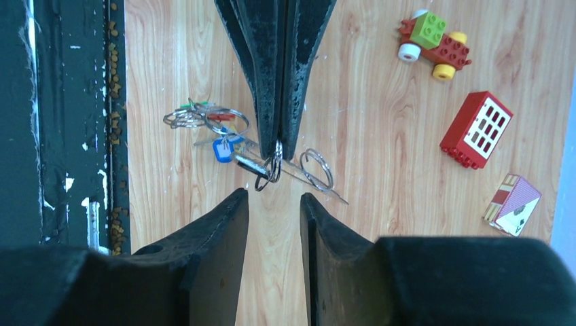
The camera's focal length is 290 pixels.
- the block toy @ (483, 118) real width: 6.9 centimeters.
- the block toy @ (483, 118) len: 10.5 centimeters.
